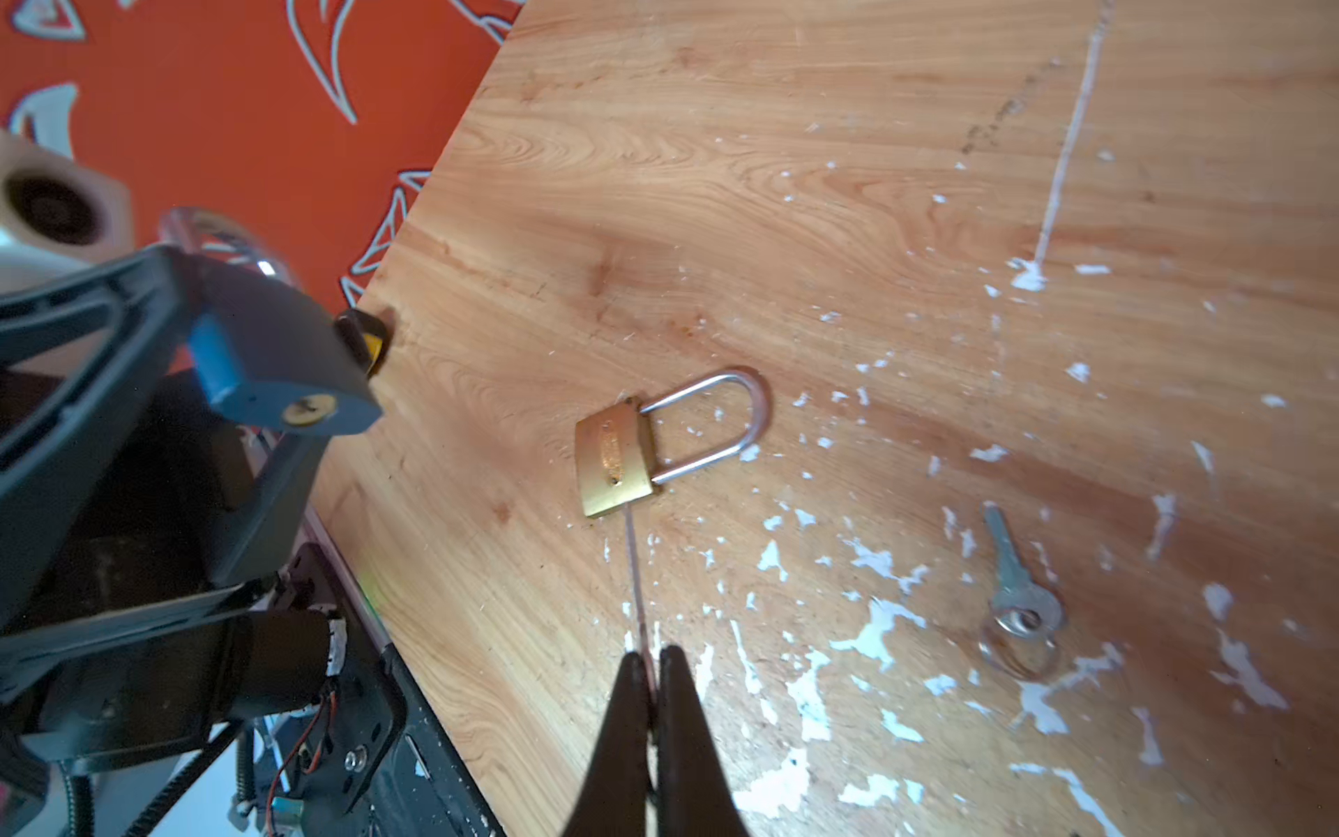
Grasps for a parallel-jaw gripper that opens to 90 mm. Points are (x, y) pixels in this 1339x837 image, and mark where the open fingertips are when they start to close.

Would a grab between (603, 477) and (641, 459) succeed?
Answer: No

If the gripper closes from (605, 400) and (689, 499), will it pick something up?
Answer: Yes

